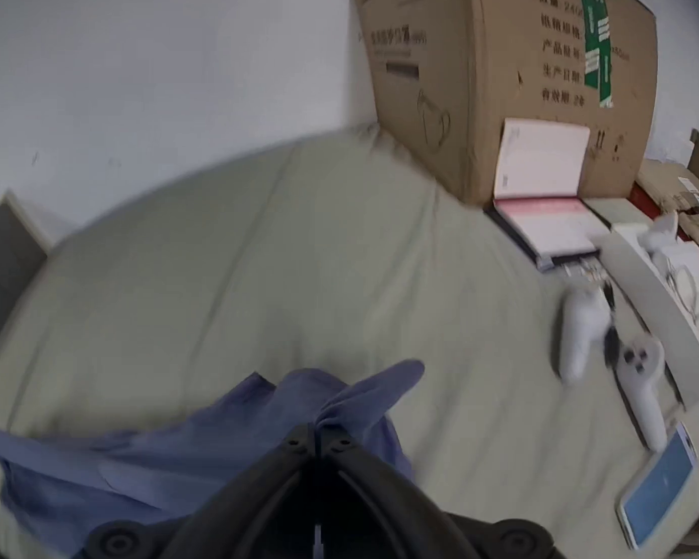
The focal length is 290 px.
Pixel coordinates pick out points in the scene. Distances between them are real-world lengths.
Give an estimate of the distance between the point at column 423, row 432 and the point at column 363, row 272. Answer: It comes to 21.4 centimetres.
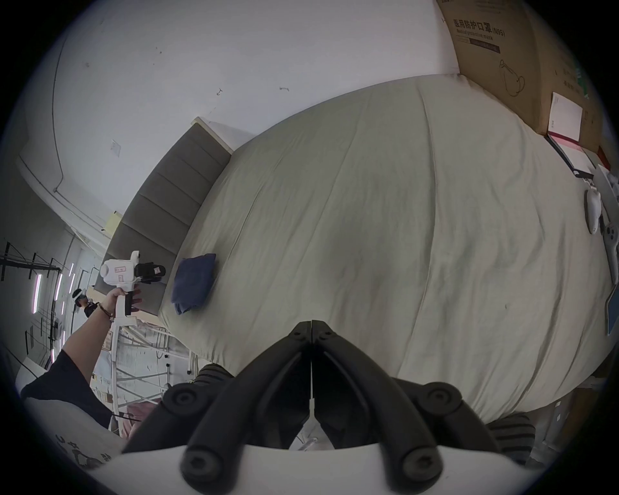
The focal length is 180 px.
Give an estimate of the distance between the point at column 258, row 207 and the point at column 273, row 354. Answer: It comes to 49.9 centimetres.
